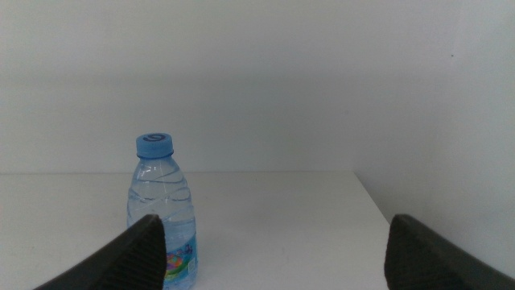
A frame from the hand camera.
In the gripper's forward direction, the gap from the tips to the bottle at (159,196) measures 18.7 centimeters.
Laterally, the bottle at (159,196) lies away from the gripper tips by 9.3 centimeters left.
